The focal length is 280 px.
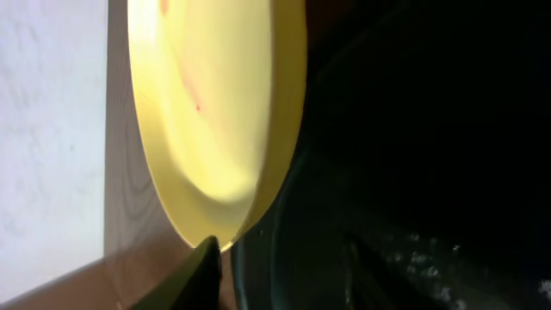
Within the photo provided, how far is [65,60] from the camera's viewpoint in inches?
11.15

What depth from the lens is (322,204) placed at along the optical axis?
133mm

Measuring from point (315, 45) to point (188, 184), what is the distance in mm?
123

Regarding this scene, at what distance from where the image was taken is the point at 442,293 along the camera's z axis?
10.3cm

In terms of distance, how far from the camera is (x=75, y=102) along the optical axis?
12.95 inches

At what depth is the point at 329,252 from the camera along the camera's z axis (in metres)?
0.139

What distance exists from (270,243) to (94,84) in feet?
0.964

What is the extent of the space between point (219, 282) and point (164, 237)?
0.285m

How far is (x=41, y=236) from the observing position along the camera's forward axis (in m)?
0.507

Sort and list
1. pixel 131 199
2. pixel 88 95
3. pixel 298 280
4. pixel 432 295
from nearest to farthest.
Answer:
pixel 432 295
pixel 298 280
pixel 88 95
pixel 131 199

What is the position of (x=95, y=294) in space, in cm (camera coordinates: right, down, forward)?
(-48.8, 39.0, 76.3)

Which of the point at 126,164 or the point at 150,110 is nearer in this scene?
the point at 150,110

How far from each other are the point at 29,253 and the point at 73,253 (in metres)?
0.120

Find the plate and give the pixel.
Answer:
(215,112)

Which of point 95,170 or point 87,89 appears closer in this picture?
point 87,89

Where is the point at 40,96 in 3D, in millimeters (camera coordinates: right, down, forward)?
(-251, -62, 299)

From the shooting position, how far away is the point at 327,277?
145 mm

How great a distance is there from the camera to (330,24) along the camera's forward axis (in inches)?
4.21
